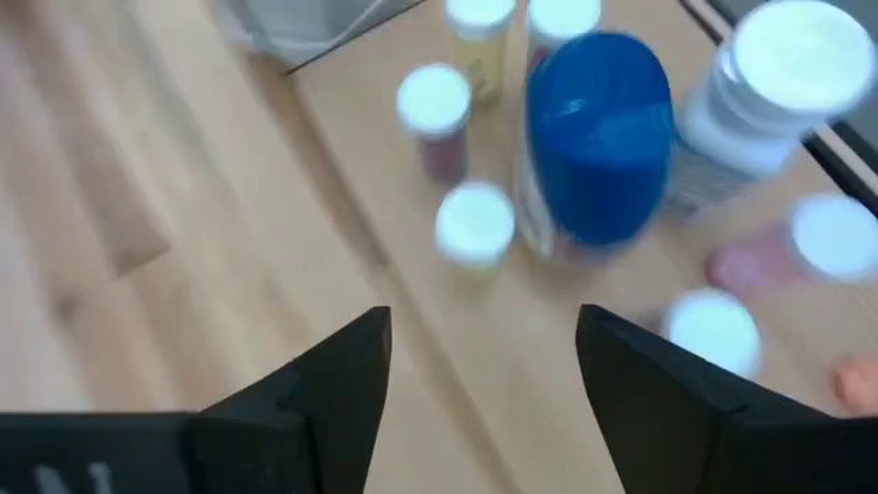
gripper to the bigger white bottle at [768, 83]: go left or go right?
Right.
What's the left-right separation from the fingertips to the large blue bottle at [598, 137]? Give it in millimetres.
Right 32 millimetres.
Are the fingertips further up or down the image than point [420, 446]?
In the image, the fingertips appear further up.
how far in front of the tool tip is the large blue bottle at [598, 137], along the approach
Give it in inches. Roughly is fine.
1 inch.
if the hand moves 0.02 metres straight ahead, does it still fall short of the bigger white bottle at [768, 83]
Yep.
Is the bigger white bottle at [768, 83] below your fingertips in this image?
Nope.
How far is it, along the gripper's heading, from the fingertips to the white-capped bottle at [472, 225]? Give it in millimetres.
46 millimetres.
